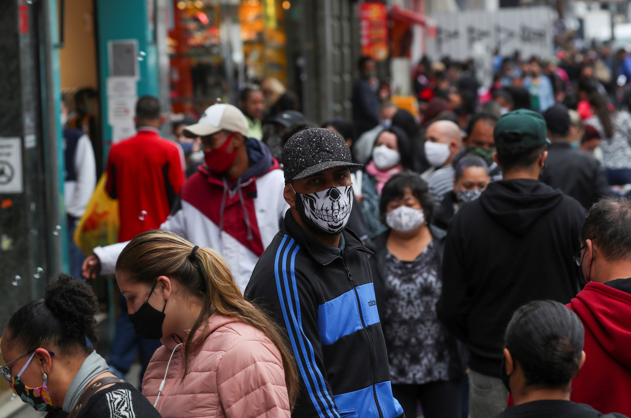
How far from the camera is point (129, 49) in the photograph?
14719 mm

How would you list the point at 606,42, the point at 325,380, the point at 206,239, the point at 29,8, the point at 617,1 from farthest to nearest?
the point at 606,42 > the point at 617,1 > the point at 29,8 > the point at 206,239 > the point at 325,380

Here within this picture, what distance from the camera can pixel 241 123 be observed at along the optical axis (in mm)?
8422

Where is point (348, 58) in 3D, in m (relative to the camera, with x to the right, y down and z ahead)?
(0.71, -3.20, 30.08)

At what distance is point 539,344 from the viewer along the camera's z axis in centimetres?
385

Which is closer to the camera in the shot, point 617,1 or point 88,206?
point 88,206

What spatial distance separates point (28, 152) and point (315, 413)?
265 inches

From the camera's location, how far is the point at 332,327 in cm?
471

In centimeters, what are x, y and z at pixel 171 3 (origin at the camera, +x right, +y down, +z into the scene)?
(-176, -251, 1723)

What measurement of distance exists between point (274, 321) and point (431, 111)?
14587mm

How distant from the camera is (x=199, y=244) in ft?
27.3

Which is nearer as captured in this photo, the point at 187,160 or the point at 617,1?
the point at 187,160

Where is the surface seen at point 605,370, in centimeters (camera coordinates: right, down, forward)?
(95, 53, 461)

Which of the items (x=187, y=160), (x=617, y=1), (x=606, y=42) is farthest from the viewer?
(x=606, y=42)

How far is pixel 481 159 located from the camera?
32.0ft

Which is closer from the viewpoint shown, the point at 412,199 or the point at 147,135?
the point at 412,199

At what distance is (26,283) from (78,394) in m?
6.82

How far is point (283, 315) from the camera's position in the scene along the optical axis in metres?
4.61

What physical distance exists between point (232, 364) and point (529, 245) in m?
2.80

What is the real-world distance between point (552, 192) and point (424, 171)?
718cm

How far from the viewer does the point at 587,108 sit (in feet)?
75.4

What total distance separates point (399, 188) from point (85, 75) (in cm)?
727

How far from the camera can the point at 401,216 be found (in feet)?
27.6
